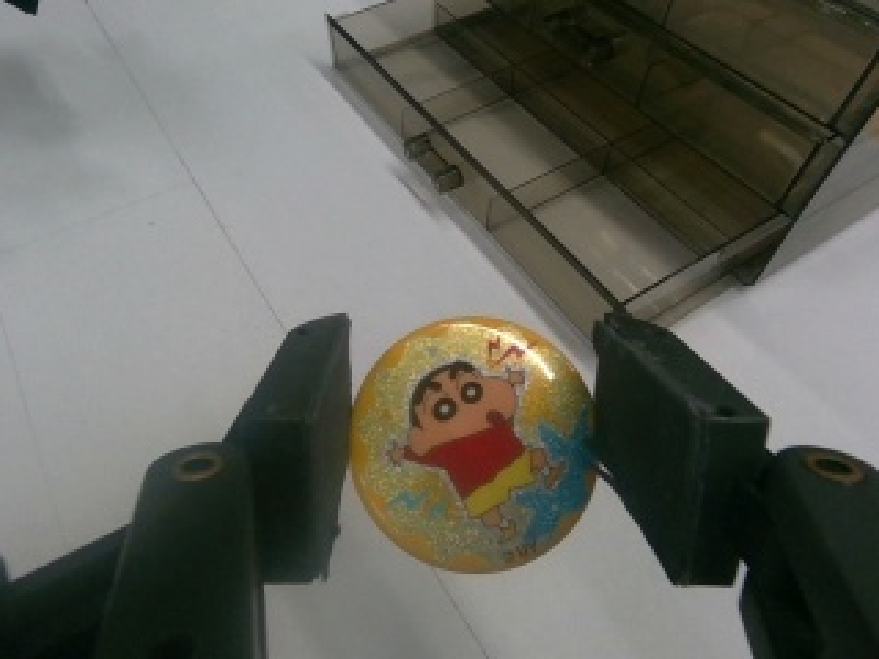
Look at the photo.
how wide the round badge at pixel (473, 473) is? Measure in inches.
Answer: Around 1.3 inches, I'd say.
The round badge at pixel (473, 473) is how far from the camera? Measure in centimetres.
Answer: I'd estimate 8.6 centimetres.
